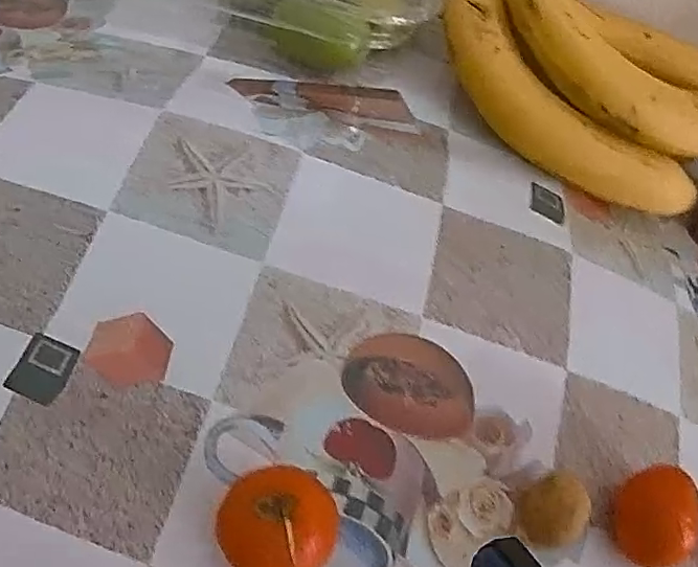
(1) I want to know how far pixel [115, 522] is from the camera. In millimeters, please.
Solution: around 185 millimeters
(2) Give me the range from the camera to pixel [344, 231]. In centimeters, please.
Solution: around 26.9 centimeters
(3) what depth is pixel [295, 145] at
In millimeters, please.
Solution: around 289 millimeters
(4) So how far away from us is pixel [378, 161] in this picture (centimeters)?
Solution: around 29.6 centimeters
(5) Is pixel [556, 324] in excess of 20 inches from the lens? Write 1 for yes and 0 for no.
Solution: 0
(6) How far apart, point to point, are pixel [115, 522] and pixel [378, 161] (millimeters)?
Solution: around 194 millimeters
